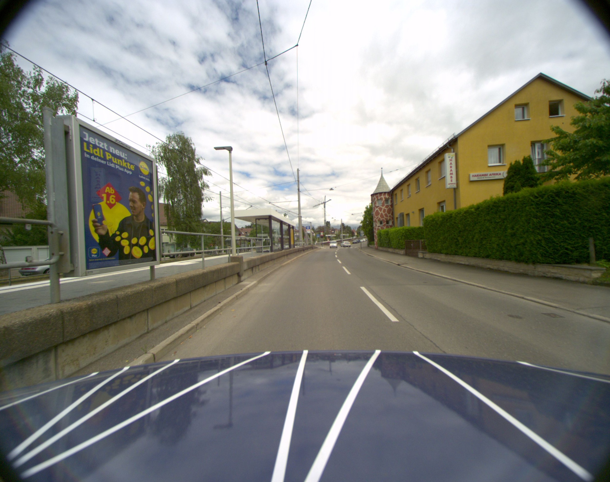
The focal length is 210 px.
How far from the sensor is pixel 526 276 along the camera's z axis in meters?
7.64

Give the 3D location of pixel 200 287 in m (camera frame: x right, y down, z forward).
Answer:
(-2.38, 1.00, 4.84)

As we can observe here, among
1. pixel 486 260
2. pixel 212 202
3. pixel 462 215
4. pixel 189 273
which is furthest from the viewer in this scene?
pixel 212 202

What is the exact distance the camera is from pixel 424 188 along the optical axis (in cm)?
2058

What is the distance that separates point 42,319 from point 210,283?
2.94 metres

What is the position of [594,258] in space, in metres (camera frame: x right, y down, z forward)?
(8.27, 0.43, 6.14)

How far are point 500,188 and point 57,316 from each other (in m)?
20.8

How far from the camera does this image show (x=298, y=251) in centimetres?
2384

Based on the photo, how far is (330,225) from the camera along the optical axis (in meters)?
78.7

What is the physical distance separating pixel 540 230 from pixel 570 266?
1.31 metres

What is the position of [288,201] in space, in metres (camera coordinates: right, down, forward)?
(-2.51, -5.84, 30.19)

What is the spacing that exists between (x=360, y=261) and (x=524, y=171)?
35.4 ft

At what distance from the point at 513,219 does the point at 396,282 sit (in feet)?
15.4

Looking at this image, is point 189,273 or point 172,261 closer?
point 172,261

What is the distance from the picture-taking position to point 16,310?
9.09 feet

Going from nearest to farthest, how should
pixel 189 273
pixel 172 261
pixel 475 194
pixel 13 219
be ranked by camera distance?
pixel 172 261 → pixel 189 273 → pixel 475 194 → pixel 13 219

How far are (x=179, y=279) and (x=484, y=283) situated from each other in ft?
31.3

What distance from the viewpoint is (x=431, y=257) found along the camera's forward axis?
1424 centimetres

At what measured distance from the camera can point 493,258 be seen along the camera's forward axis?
29.4 feet

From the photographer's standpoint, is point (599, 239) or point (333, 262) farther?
point (333, 262)

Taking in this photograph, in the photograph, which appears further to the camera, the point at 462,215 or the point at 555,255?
the point at 462,215

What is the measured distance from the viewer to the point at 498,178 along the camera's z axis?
47.6 feet

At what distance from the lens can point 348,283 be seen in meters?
8.33
